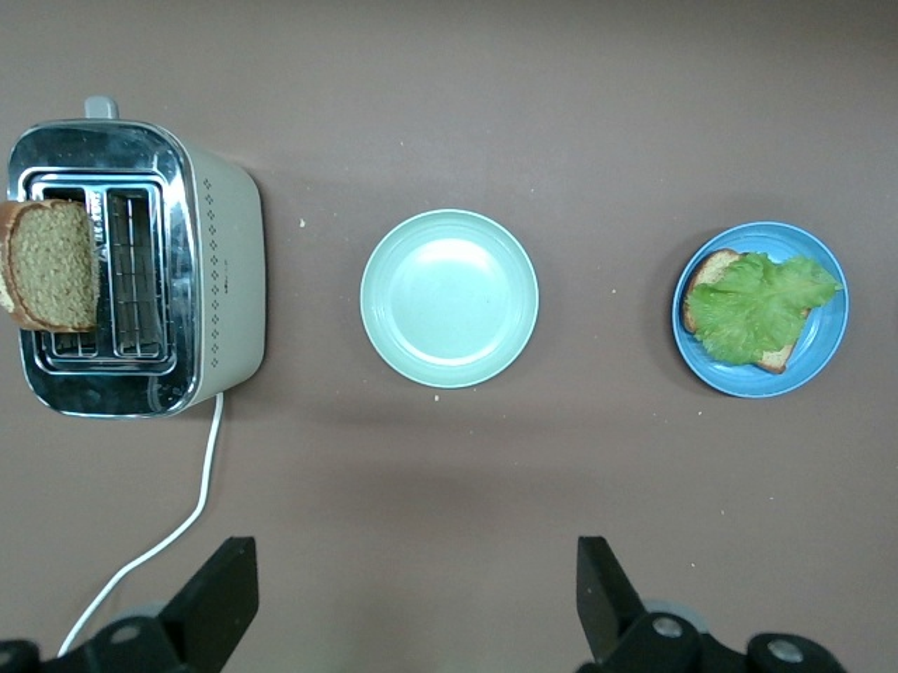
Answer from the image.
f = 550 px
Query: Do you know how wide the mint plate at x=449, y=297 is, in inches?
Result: approx. 7.8 in
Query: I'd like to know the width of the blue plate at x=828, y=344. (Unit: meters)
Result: approx. 0.198 m
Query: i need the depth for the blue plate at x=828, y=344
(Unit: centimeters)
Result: approx. 60.7 cm
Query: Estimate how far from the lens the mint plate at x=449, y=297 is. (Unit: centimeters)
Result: approx. 62.2 cm
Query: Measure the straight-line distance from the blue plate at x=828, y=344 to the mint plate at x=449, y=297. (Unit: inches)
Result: approx. 17.0 in
